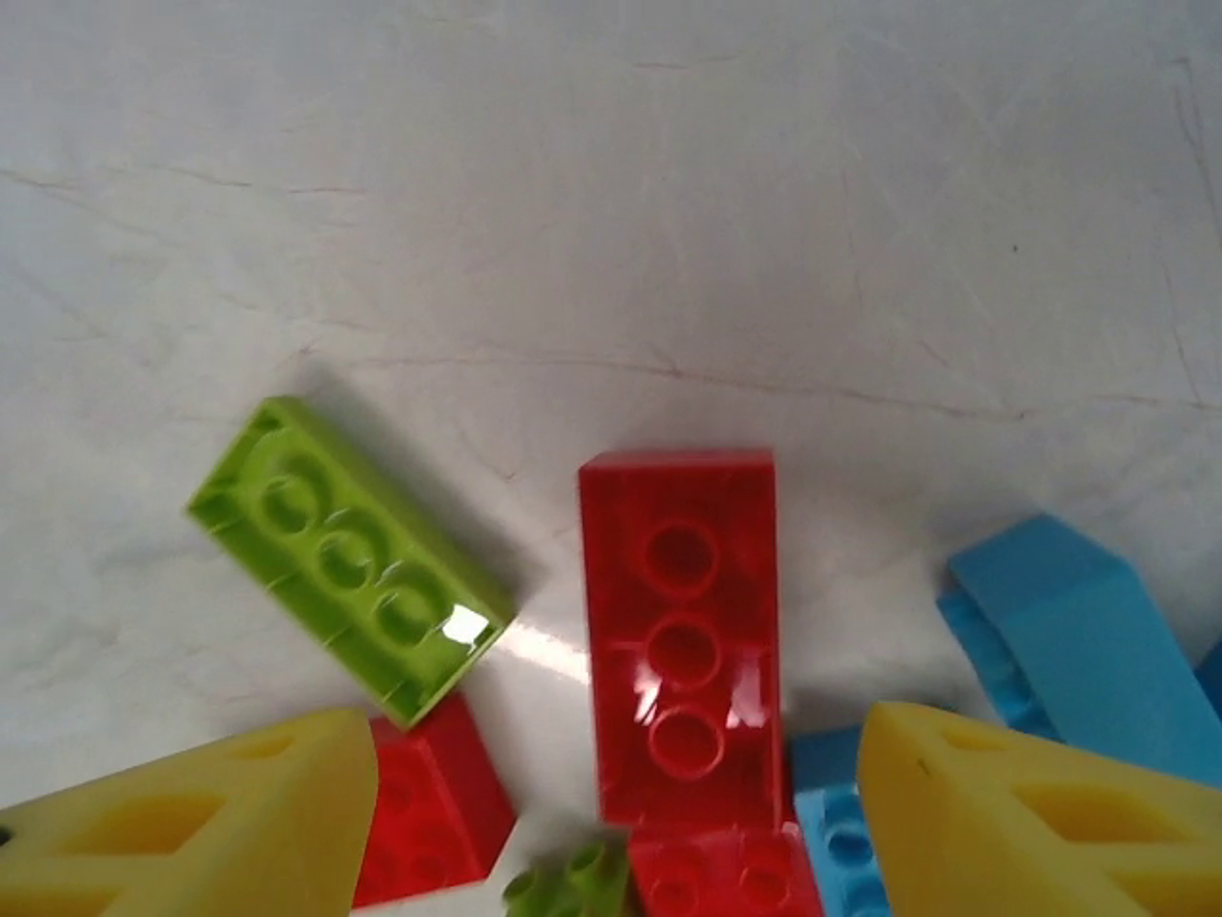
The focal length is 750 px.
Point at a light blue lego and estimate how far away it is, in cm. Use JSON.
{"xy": [1104, 667], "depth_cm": 10.3}
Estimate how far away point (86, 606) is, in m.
0.18
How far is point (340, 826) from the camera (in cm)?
8.3
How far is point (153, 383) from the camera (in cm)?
16.3
